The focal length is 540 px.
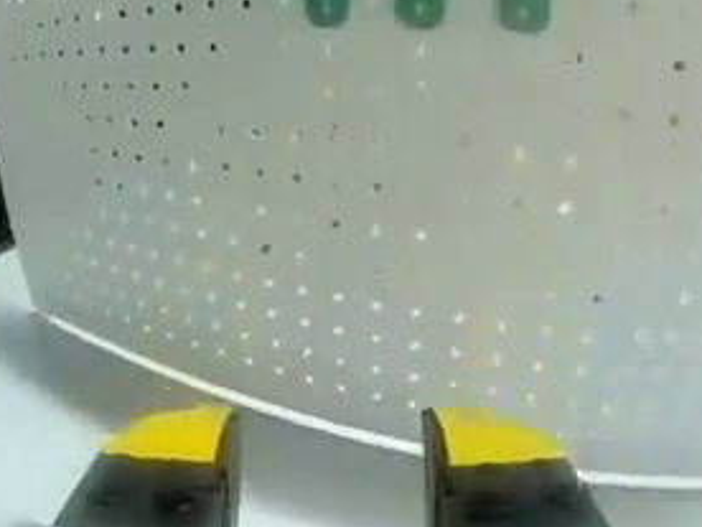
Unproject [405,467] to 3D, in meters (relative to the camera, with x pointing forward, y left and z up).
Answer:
(0.371, -0.040, -0.149)

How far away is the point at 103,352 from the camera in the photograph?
0.483 m

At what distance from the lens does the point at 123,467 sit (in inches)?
3.18

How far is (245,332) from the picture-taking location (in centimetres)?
39.0

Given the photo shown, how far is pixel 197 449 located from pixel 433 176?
218 millimetres

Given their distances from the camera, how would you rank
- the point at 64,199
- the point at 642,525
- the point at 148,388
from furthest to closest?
1. the point at 148,388
2. the point at 64,199
3. the point at 642,525

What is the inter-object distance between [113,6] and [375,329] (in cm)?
27.8

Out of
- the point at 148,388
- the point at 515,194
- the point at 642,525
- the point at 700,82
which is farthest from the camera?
the point at 148,388

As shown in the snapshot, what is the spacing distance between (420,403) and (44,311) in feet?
1.355

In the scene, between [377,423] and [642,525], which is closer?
[642,525]

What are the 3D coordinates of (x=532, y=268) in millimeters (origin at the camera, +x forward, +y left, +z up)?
(283, -99, -5)

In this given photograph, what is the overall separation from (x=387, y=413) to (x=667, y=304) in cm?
20.1

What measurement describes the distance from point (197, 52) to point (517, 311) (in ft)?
0.805

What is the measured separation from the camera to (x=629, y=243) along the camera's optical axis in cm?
25.5

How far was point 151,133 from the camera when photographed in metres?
0.343

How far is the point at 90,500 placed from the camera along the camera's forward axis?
69 millimetres

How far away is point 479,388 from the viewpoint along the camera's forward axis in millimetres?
333

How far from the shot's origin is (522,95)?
0.796 feet

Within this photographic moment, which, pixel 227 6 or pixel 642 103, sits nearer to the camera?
pixel 642 103

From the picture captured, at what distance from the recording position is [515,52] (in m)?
0.234

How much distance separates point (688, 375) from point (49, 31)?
507mm

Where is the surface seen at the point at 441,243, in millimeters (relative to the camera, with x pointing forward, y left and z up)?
(296, -50, 11)

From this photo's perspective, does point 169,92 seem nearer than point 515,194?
No
